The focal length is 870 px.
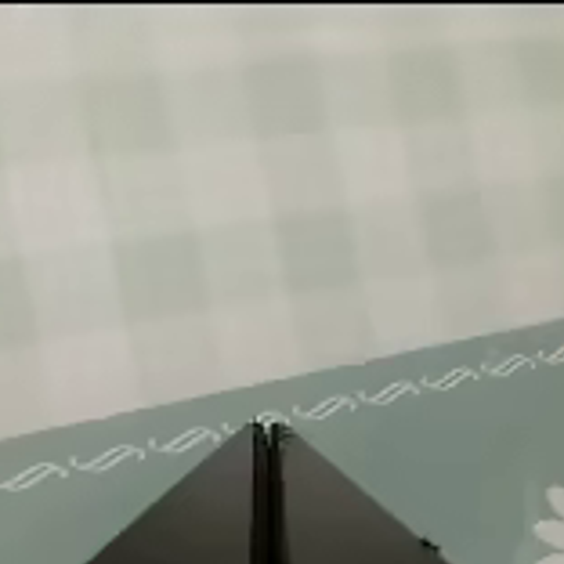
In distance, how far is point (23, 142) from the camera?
0.379 m

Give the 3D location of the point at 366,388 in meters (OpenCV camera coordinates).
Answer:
(0.041, 0.052, 0.420)

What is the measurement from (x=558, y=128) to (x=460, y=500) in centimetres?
20.5

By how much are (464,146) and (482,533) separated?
0.648ft

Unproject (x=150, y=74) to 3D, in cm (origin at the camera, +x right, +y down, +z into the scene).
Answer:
(-6.0, -9.5, 40.1)

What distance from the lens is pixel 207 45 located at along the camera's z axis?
16.20 inches

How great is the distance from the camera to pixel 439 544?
1.393ft

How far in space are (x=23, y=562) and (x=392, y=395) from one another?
186mm

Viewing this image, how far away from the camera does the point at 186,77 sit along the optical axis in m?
0.406

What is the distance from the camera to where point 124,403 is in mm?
381

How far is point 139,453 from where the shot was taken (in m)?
0.381

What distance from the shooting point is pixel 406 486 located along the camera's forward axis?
0.421m

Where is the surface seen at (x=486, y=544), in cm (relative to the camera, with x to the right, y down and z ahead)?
(10.3, 13.2, 43.2)

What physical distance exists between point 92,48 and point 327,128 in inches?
4.56

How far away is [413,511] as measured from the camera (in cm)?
42.1

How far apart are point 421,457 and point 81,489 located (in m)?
0.164

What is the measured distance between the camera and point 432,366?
0.433 meters
